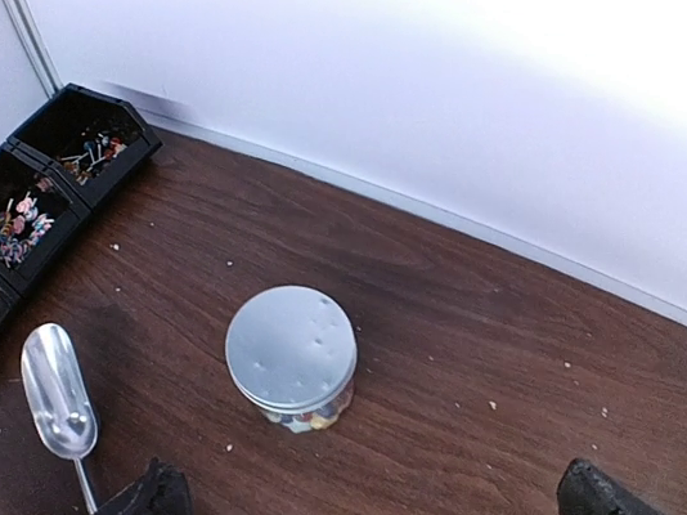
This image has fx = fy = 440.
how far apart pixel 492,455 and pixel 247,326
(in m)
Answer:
Best guess: 0.225 m.
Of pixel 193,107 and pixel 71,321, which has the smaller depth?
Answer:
Pixel 71,321 is closest.
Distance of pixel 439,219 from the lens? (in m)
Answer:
0.456 m.
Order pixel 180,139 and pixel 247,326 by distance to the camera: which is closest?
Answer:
Pixel 247,326, it seems.
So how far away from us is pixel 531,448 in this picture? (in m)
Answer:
I'd say 0.324 m.
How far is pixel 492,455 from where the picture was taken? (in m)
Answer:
Around 0.324 m.
